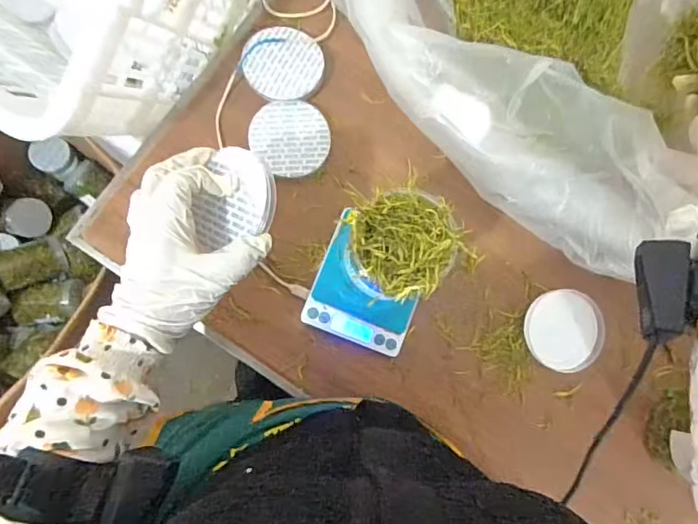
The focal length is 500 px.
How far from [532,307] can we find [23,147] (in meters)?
1.104

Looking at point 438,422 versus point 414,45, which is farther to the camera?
point 438,422

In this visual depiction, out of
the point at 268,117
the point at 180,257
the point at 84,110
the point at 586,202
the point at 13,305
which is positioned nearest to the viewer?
the point at 180,257

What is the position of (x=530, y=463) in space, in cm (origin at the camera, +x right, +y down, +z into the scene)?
(18.8, 20.9, 50.9)

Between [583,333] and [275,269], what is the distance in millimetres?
332

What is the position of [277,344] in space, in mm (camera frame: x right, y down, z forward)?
(-71, 82, 496)

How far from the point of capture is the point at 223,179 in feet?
1.222

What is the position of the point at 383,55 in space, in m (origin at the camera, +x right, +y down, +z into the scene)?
(0.033, -0.197, 0.474)

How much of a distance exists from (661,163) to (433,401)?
307 mm

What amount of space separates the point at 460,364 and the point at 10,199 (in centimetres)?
106.1

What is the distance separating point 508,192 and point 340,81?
217mm

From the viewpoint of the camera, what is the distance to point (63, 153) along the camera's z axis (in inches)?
44.80

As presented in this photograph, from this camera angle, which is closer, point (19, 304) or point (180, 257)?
point (180, 257)

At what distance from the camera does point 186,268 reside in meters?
0.335

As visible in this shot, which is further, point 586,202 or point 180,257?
point 586,202

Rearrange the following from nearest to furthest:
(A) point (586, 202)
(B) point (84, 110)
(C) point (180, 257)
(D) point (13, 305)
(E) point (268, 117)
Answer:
(C) point (180, 257), (B) point (84, 110), (A) point (586, 202), (E) point (268, 117), (D) point (13, 305)

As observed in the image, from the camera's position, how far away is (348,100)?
1.773ft

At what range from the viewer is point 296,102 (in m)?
0.522

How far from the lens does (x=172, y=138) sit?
515 millimetres

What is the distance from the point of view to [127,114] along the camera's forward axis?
1.597 ft

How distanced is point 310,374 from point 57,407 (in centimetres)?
24.2

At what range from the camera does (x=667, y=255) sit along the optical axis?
34.1 cm

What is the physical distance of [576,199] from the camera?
18.50 inches
